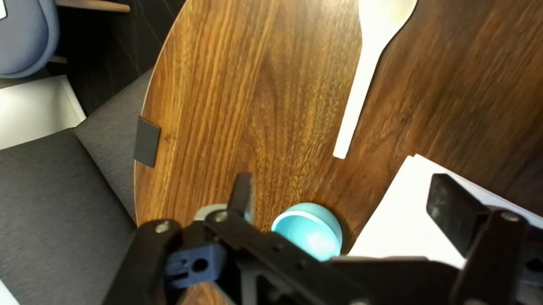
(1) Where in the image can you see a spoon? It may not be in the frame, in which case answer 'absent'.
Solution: [367, 63]
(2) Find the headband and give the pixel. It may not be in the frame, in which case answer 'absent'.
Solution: absent
